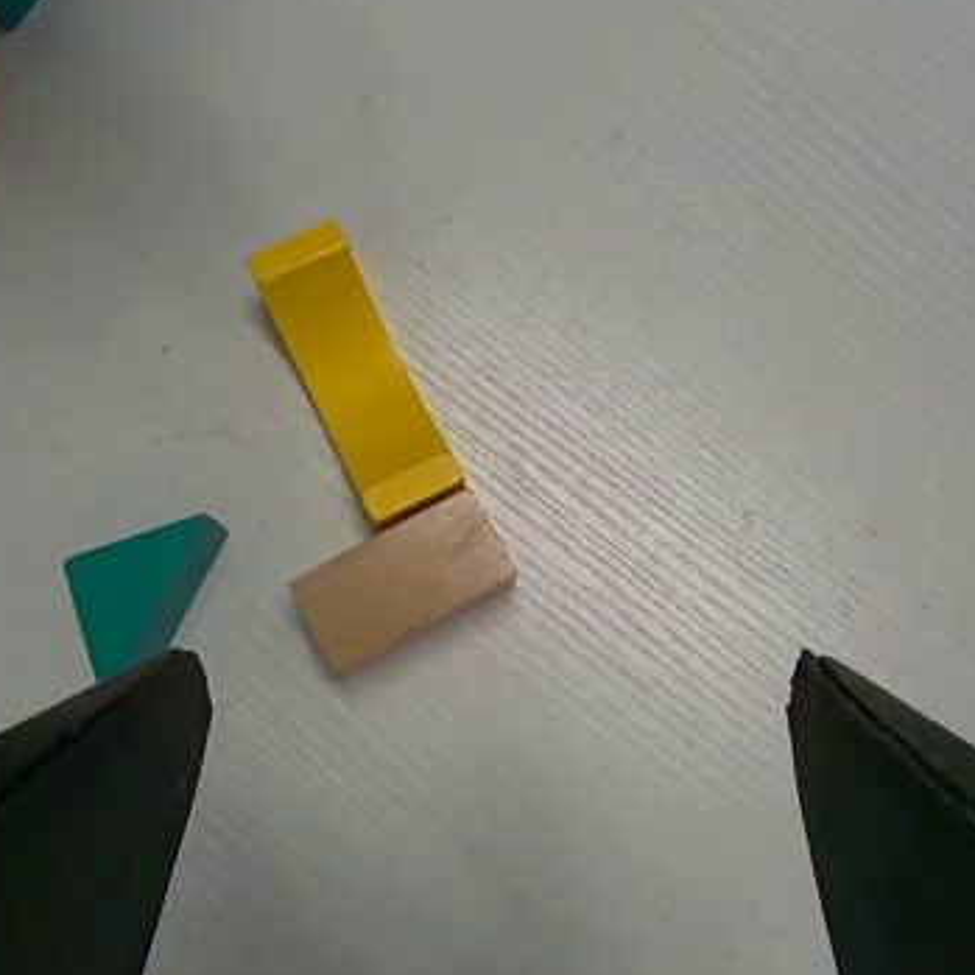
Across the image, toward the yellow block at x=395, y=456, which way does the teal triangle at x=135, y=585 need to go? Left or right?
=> Right.
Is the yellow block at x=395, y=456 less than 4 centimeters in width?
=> Yes.
